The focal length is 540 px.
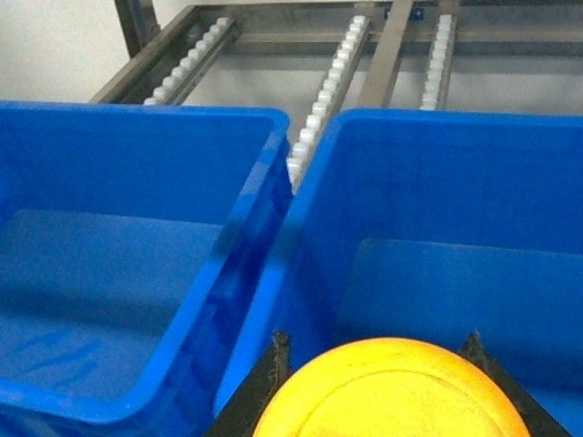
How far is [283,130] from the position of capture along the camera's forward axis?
49.5 cm

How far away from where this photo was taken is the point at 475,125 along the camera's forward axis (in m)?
0.460

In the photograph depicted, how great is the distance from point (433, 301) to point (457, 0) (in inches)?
27.69

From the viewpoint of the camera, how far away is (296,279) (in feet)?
1.274

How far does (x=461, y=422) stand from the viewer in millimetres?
65

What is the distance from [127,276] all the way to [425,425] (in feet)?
1.920

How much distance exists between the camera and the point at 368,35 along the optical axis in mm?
1033

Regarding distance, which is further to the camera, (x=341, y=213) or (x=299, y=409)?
(x=341, y=213)

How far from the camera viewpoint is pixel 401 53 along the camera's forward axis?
0.905 meters

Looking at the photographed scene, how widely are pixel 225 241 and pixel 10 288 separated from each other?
0.363 meters

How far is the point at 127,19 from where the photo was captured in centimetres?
101.3

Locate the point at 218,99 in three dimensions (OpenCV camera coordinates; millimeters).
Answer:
(-165, -268, 1253)

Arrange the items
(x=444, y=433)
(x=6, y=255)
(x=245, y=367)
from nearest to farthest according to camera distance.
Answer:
(x=444, y=433), (x=245, y=367), (x=6, y=255)

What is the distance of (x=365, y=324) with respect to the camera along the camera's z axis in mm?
513

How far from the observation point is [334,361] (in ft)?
0.241

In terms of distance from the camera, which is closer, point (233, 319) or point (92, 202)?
point (233, 319)

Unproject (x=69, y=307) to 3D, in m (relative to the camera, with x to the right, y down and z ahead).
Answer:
(-0.240, 0.098, 0.600)

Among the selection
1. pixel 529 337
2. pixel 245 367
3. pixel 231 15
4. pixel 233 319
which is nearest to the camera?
pixel 245 367

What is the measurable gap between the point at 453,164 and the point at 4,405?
15.51 inches

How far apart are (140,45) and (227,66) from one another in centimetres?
21.5

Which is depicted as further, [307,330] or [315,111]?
[315,111]

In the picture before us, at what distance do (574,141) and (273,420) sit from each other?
0.455 metres

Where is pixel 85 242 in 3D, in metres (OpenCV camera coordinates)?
(-0.246, 0.030, 0.664)
